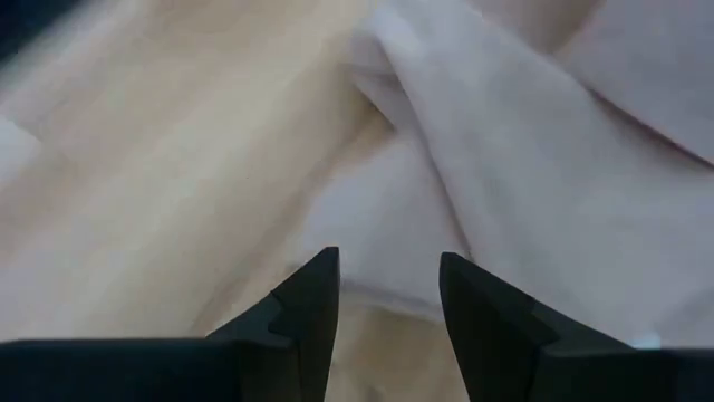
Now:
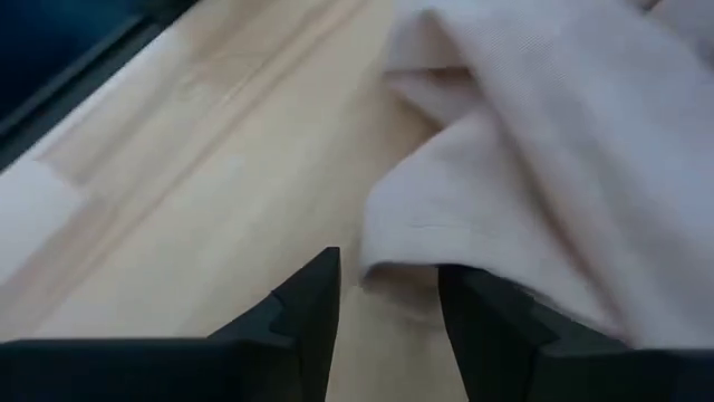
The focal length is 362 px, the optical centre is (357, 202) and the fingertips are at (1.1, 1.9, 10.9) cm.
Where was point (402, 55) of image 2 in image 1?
[359, 57]
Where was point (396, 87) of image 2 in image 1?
[354, 81]
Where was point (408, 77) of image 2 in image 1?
[363, 77]
